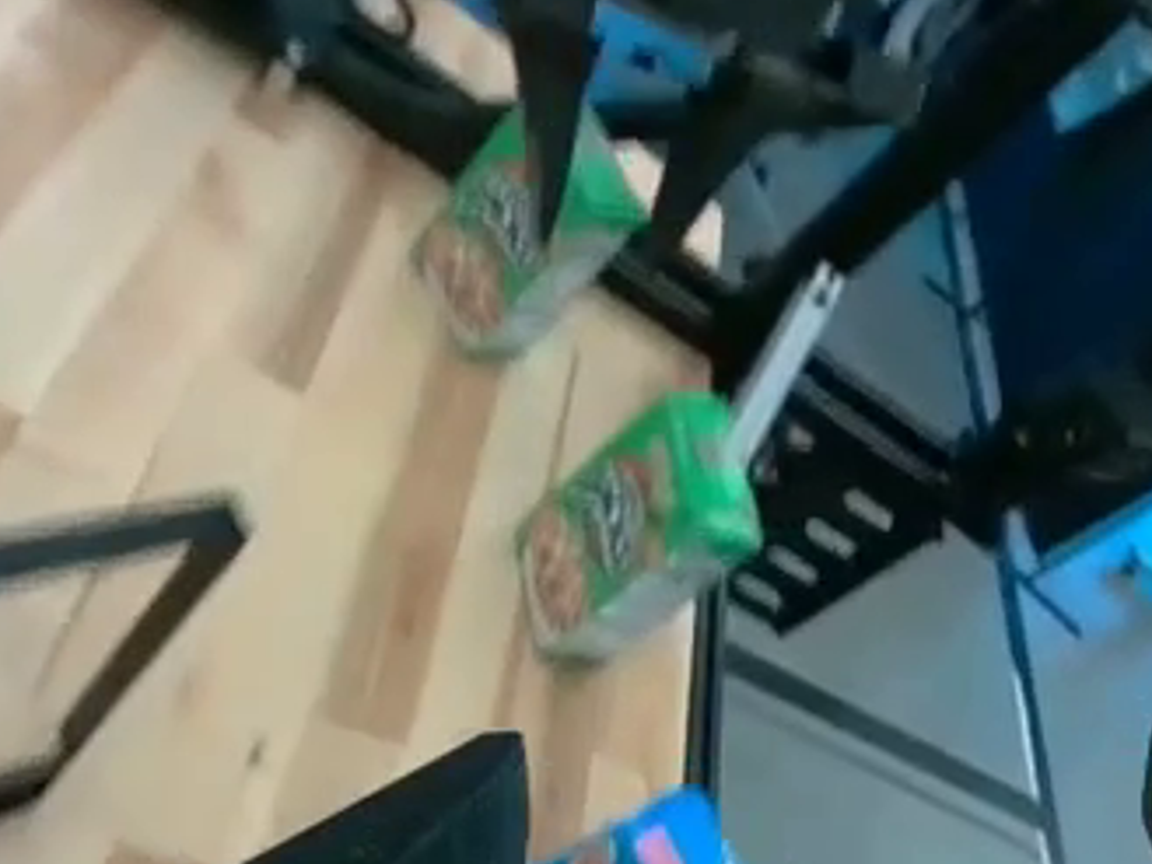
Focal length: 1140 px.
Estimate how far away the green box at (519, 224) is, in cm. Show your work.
Actual size ≈ 8.5 cm
Edge pixels: (463, 174), (586, 283)
Apparent size = sqrt((586 - 463)^2 + (283 - 174)^2) = 164 px
Depth = focal length * actual size / apparent size = 1140 * 8.5 / 164 = 59.1 cm
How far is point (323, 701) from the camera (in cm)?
46.9
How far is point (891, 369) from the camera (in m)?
3.167
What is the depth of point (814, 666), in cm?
223.8
